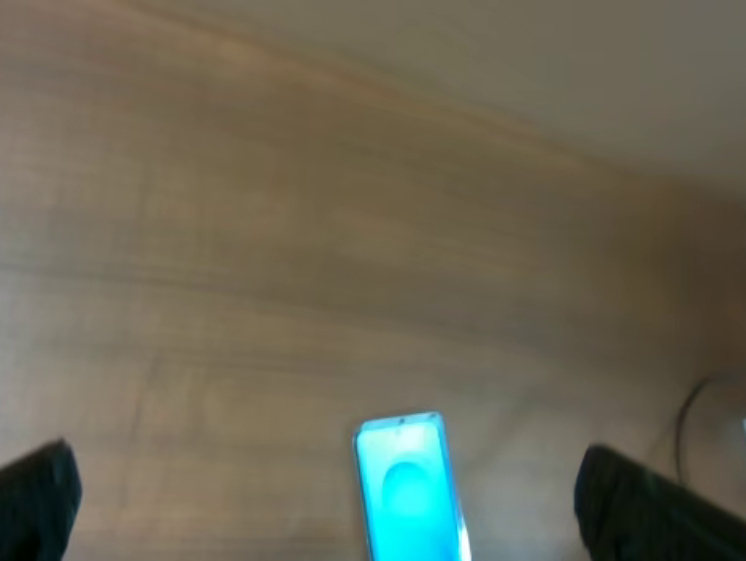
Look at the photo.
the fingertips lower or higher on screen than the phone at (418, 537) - higher
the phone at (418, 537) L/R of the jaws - right
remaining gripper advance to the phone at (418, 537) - 164 millimetres
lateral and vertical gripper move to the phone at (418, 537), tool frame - 55 millimetres right / 229 millimetres down
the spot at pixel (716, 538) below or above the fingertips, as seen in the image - below
